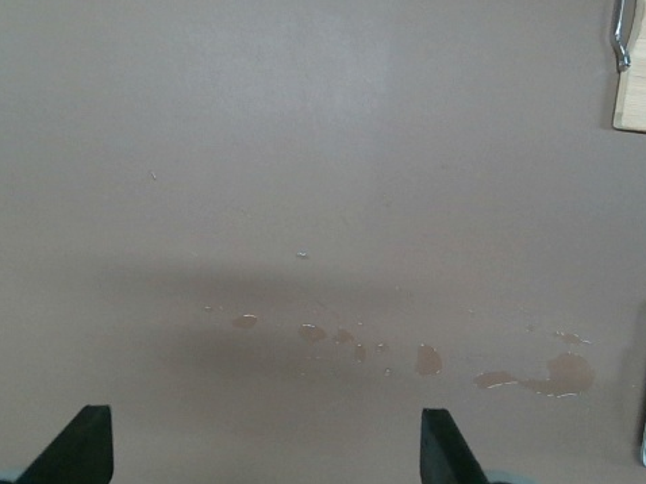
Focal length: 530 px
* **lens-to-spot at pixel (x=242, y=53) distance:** 53.1 centimeters
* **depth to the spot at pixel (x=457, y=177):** 56.8 centimeters
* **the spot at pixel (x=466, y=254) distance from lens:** 58.2 centimeters
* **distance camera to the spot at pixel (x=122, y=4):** 51.4 centimeters
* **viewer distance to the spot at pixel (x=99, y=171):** 54.0 centimeters
